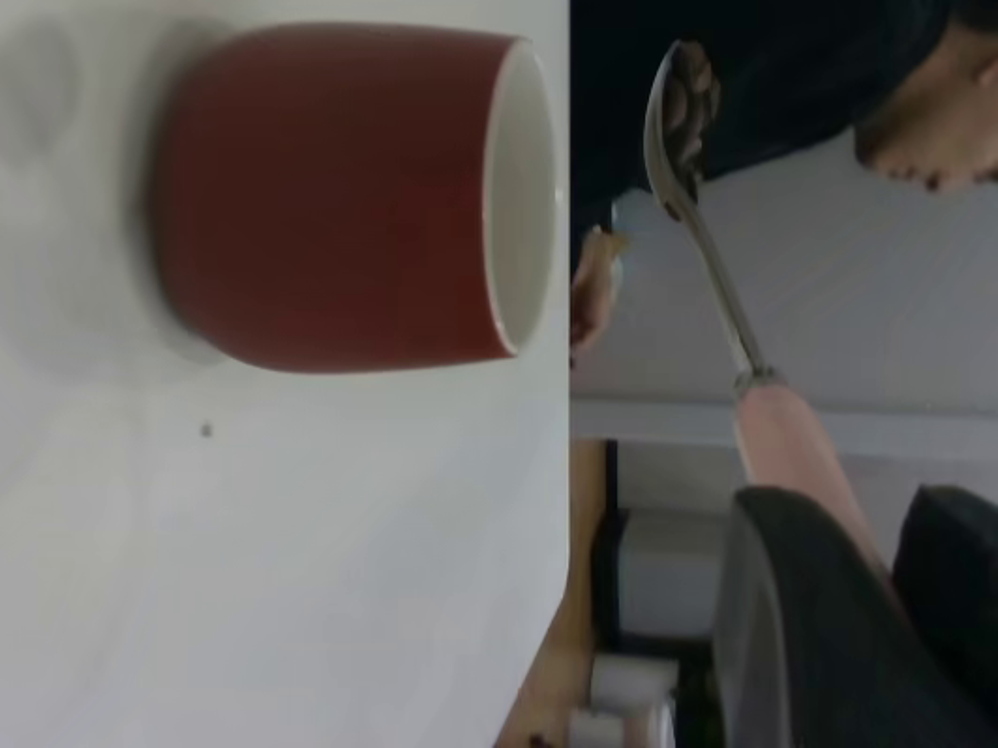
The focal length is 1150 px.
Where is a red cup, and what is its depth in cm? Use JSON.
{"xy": [344, 194], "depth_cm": 26.3}
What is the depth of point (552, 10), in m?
0.753
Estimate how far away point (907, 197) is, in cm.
140.6
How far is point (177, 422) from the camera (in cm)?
30.7
